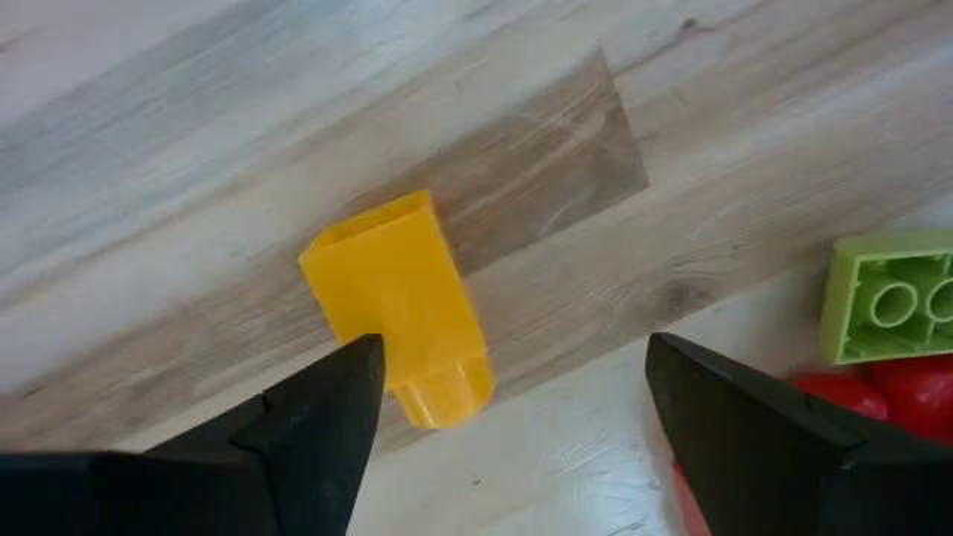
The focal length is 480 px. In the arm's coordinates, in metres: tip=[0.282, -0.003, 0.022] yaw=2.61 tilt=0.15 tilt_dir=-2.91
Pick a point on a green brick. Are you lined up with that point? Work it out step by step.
Green brick: pixel (888, 302)
Spot straight below the gripper: (501, 306)
Error right in the picture ≈ 0.109 m
Error up in the picture ≈ 0.002 m
Picture right, in the arm's axes = (cos(yaw), sin(yaw)) = (cos(2.61), sin(2.61)) = (-0.862, 0.507)
Picture up, in the arm's axes = (-sin(yaw), cos(yaw)) = (-0.507, -0.862)
Move = error right × picture right + error up × picture up = 0.109 × (-0.862, 0.507) + 0.002 × (-0.507, -0.862) = (-0.095, 0.054) m
Target = tip + move = (0.282, -0.003) + (-0.095, 0.054) = (0.187, 0.051) m
Distance to move = √((-0.095)² + 0.054²) = 0.109 m
Lined up (within 0.02 m)? 0.109 ≥ 0.02, so no
